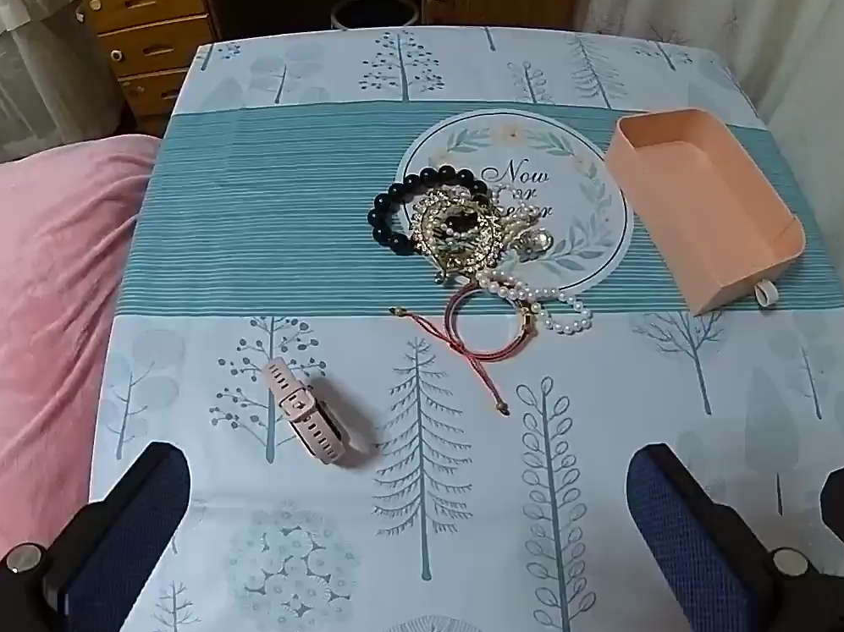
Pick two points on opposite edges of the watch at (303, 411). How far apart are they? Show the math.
True size ≈ 7.2 cm
Endpoints: (269, 363), (338, 461)
Apparent size = √((338 − 269)² + (461 − 363)²) = 120 px
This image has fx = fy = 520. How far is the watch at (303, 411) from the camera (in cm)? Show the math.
Depth = focal length × true size / apparent size = 520 × 7.2 / 120 = 31.2 cm
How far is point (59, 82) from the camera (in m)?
1.05
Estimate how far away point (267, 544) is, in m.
0.30
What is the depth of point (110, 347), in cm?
36.5
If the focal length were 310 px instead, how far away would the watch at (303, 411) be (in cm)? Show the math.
Depth = focal length × true size / apparent size = 310 × 7.2 / 120 = 18.6 cm
